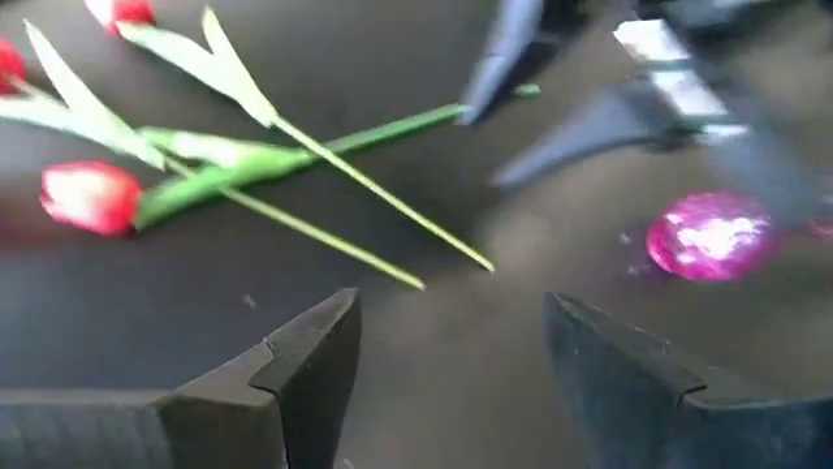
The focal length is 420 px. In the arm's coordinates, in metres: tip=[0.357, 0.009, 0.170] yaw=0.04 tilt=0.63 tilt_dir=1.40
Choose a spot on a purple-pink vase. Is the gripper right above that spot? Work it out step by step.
Purple-pink vase: at (712, 239)
Spot straight below the gripper: (396, 338)
Offset right in the image ≈ 0.204 m
Offset up in the image ≈ 0.062 m
Image right, in the arm's axes = (cos(yaw), sin(yaw)) = (cos(0.04), sin(0.04)) = (0.999, 0.040)
Image up, in the arm's axes = (-sin(yaw), cos(yaw)) = (-0.040, 0.999)
Move = offset right * image right + offset up * image up = 0.204 * (0.999, 0.040) + 0.062 * (-0.040, 0.999) = (0.201, 0.070) m
New position = tip + move = (0.357, 0.009) + (0.201, 0.070) = (0.558, 0.079) m
Distance to move = sqrt(0.201^2 + 0.070^2) = 0.213 m
Lined up (within 0.02 m)? 0.213 >= 0.02, so no
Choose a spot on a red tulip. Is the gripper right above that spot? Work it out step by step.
Red tulip: at (91, 190)
Spot straight below the gripper: (396, 338)
Offset right in the image ≈ -0.187 m
Offset up in the image ≈ 0.085 m
Image right, in the arm's axes = (cos(yaw), sin(yaw)) = (cos(0.04), sin(0.04)) = (0.999, 0.040)
Image up, in the arm's axes = (-sin(yaw), cos(yaw)) = (-0.040, 0.999)
Move = offset right * image right + offset up * image up = -0.187 * (0.999, 0.040) + 0.085 * (-0.040, 0.999) = (-0.190, 0.077) m
New position = tip + move = (0.357, 0.009) + (-0.190, 0.077) = (0.167, 0.086) m
Distance to move = sqrt((-0.190)^2 + 0.077^2) = 0.205 m
Lined up (within 0.02 m)? 0.205 >= 0.02, so no
